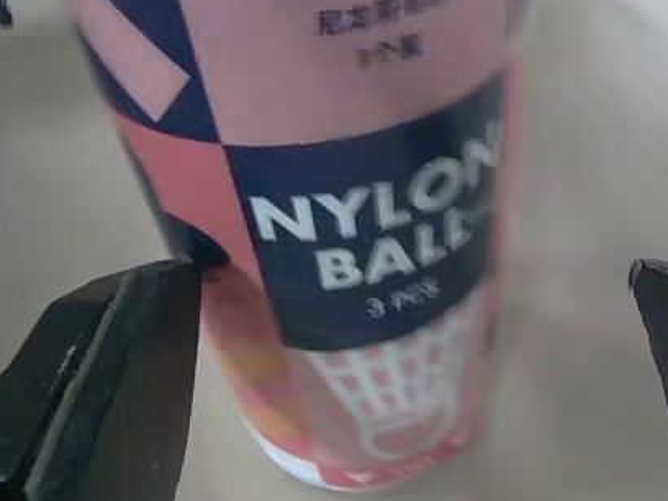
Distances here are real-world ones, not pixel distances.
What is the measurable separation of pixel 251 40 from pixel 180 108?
13mm

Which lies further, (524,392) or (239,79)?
(524,392)

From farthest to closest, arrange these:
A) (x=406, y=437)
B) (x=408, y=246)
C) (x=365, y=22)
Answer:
1. (x=406, y=437)
2. (x=408, y=246)
3. (x=365, y=22)

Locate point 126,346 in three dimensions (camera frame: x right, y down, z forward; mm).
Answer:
(-22, 10, 68)

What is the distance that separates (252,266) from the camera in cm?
9.1

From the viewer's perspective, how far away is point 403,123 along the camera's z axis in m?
0.076

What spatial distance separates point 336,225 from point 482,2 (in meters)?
0.032

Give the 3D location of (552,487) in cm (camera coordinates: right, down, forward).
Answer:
(4.5, 4.9, 13.3)

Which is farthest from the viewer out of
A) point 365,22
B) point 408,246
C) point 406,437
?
point 406,437

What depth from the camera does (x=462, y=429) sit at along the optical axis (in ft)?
0.447

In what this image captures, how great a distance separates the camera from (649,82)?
216 mm

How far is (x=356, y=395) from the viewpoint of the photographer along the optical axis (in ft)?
0.364

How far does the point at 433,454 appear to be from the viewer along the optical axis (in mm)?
135

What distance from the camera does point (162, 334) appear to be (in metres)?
0.078

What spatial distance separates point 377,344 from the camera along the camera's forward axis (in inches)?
4.01

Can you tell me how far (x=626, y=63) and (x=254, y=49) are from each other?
19.9cm

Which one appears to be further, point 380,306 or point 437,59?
point 380,306

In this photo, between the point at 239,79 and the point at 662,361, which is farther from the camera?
the point at 662,361

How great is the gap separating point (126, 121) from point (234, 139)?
17 mm

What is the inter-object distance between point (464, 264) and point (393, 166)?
0.027m

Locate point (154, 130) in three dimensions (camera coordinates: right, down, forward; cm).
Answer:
(-2.2, -1.5, 8.1)

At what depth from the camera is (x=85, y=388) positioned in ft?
0.207
